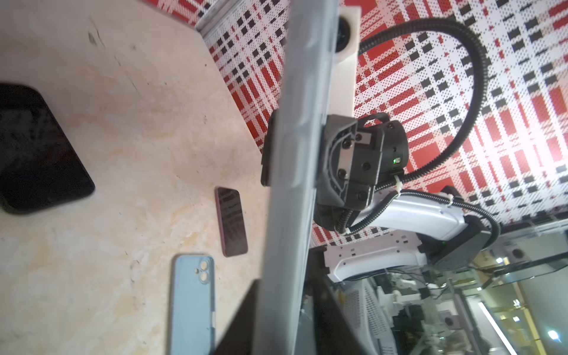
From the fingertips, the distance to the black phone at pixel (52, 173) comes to 12.5 inches.
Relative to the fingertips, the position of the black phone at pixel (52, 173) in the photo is higher.
